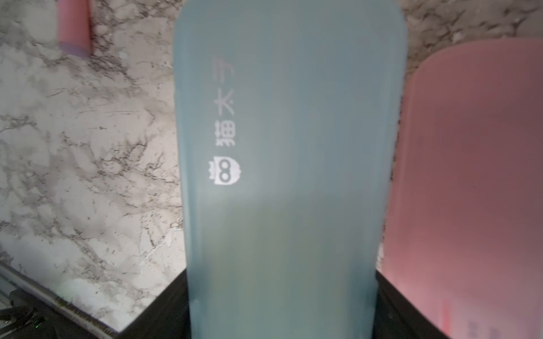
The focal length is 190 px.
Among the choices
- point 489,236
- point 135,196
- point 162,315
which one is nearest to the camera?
point 162,315

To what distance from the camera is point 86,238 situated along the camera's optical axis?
245 mm

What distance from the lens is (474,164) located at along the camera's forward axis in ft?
0.365

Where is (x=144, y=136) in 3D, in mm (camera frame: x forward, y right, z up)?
(203, -137, 32)

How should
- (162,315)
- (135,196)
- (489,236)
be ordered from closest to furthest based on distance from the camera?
(162,315), (489,236), (135,196)

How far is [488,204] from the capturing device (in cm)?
11.1

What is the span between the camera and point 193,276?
0.067m

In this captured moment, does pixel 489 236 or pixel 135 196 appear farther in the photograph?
pixel 135 196

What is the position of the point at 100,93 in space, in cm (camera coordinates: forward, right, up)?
(22.1, -20.2, 8.2)

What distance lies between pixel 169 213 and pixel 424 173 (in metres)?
0.223

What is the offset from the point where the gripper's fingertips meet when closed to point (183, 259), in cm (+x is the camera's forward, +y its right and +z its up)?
(10.1, -9.3, -3.8)

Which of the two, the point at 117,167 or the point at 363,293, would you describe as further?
the point at 117,167

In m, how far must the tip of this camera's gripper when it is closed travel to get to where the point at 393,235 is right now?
0.086

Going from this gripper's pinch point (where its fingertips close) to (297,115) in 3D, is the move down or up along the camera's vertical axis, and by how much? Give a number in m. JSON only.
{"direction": "up", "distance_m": 0.066}

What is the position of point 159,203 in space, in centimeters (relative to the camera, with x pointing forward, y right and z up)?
(20.2, -12.1, -3.5)

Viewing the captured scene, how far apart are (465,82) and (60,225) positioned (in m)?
0.449

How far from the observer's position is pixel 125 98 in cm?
20.9

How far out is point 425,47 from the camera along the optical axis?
0.406ft

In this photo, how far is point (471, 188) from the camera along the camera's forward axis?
0.113m

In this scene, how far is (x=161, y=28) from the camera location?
0.620 feet

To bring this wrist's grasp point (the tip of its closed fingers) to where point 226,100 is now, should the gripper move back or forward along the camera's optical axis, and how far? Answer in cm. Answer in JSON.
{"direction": "back", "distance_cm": 3.8}

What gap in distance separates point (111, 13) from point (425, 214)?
0.345m

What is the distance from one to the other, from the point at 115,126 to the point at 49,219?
0.611 ft

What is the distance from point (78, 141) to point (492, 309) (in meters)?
0.408

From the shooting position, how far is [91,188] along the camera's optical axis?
23.6 cm

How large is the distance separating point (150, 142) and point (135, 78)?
0.067m
